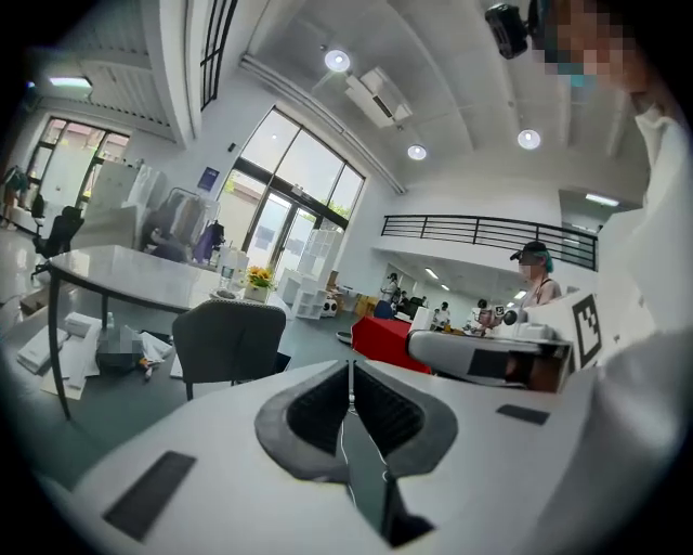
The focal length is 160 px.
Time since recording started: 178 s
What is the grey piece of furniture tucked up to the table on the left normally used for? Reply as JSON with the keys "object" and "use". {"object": "chair", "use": "sitting on"}
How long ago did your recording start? 178 seconds ago
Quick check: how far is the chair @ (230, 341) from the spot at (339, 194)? about 5.0 meters
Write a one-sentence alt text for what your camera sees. A wide fisheye view over a gripper shows a bright, high-ceilinged workspace with tables, chairs, tall windows and several people.
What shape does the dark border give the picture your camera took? Roughly circular, like a fisheye view
